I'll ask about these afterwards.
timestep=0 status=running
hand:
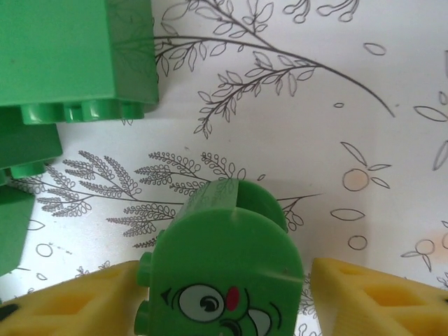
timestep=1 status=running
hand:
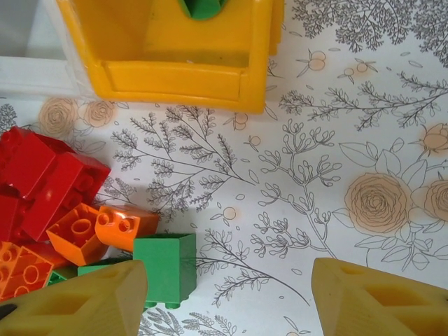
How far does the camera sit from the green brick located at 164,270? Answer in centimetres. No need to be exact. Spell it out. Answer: Seventeen centimetres
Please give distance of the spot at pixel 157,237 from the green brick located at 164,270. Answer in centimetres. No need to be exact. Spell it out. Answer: Two centimetres
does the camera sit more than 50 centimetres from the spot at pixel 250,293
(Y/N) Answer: N
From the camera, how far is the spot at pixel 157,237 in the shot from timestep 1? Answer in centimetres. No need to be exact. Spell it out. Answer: Eighteen centimetres
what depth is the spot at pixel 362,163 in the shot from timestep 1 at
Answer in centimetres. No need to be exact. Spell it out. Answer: Eighteen centimetres
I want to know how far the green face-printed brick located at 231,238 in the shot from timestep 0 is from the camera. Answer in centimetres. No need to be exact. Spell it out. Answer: Seven centimetres
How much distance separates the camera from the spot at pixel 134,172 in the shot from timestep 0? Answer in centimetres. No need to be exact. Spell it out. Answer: Ten centimetres
